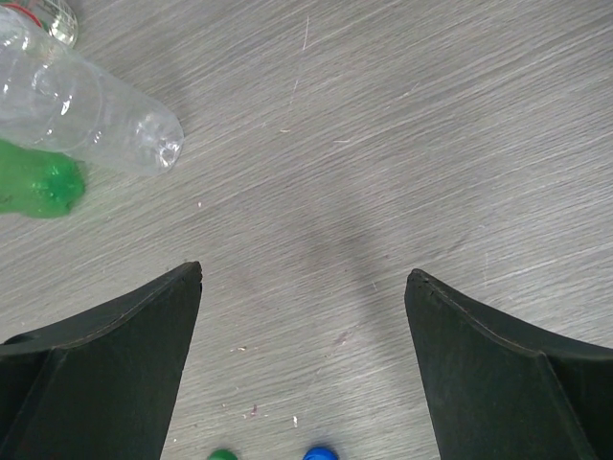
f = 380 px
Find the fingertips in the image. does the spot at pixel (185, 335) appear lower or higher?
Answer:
lower
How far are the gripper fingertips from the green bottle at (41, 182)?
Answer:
27.9 centimetres
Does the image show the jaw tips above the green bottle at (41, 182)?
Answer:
no
